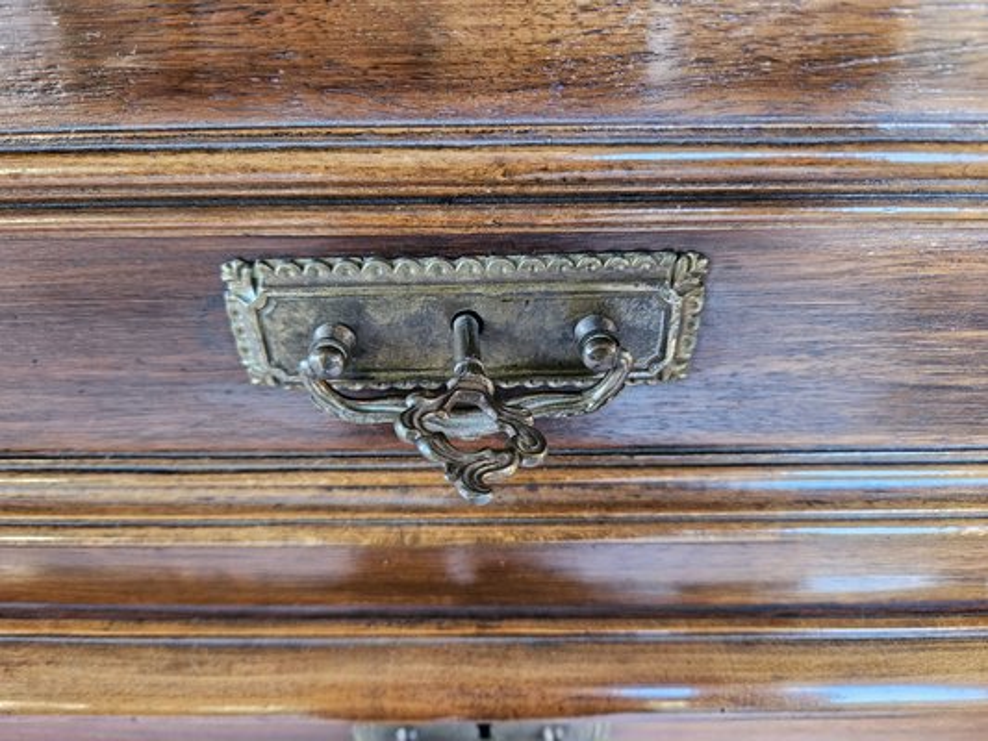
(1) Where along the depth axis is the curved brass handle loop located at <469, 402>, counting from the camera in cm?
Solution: 28.0 cm
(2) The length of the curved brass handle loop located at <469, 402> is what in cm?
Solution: 6.1 cm
